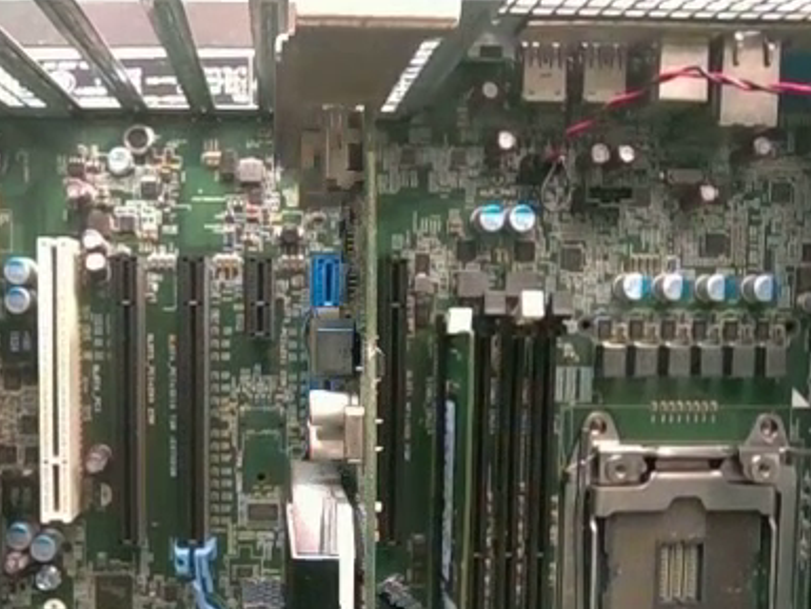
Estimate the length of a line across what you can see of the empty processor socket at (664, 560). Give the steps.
Real size: about 6.9 cm
Edges: (586, 562), (792, 557)
Size in pixels = sqrt((792 - 586)^2 + (562 - 557)^2) = 206 px
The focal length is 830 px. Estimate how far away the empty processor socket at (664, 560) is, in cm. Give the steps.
Distance = focal length * real size / size in pixels = 830 * 6.9 / 206 = 27.8 cm
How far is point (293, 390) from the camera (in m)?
0.263
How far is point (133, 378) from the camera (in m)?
0.259
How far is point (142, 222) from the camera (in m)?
0.259
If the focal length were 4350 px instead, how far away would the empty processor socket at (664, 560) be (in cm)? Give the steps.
Distance = focal length * real size / size in pixels = 4350 * 6.9 / 206 = 145.7 cm
